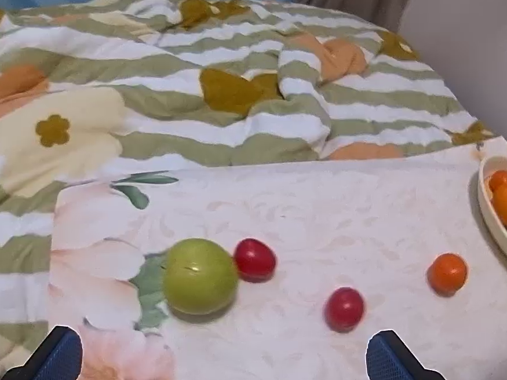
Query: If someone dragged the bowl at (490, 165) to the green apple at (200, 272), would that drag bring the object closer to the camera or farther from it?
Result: closer
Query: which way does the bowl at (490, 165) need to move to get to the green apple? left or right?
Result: left
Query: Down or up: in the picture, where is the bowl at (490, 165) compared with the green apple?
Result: up
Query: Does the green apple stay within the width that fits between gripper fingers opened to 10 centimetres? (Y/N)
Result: Y
